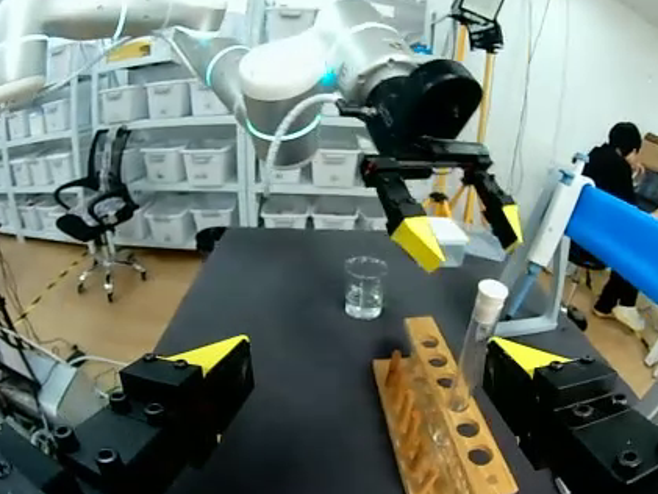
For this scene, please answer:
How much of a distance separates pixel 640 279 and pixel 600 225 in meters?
0.08

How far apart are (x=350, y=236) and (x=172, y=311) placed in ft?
4.34

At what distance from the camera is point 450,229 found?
68.7 centimetres

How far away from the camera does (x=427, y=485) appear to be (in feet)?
0.80

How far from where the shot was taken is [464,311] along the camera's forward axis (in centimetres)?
52.4

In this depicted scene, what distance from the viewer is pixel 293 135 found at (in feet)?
1.29

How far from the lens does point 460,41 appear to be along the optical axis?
146.3cm

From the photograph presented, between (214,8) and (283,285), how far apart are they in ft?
1.82

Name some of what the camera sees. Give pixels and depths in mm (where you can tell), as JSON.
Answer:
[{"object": "beaker", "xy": [364, 286]}, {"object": "tube", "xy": [480, 329], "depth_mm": 213}, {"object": "rack", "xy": [441, 441]}]

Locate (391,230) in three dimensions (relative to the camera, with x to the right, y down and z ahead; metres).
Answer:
(0.046, -0.012, 0.239)

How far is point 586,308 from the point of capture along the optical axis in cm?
165.7

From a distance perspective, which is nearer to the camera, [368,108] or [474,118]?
[368,108]

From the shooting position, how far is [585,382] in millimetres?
57

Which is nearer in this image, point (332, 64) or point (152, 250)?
point (332, 64)

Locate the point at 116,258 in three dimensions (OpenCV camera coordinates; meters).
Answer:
(-1.605, 0.112, 2.108)

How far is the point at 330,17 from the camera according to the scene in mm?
346

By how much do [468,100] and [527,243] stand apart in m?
0.25

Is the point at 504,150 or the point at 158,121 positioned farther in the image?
the point at 504,150
